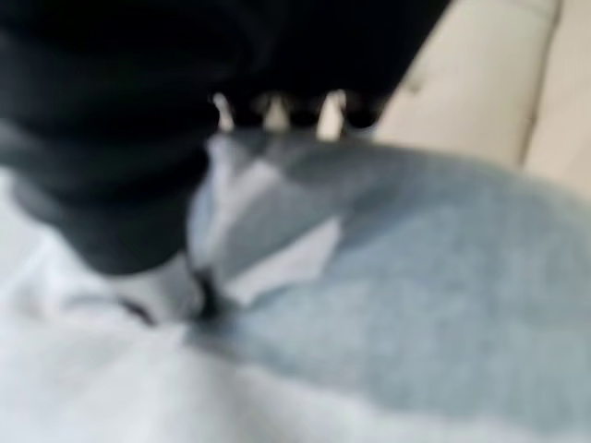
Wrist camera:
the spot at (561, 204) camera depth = 10.6 centimetres.
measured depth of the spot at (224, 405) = 8.0 centimetres.
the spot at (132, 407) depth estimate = 8.4 centimetres.
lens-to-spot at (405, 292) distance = 9.1 centimetres.
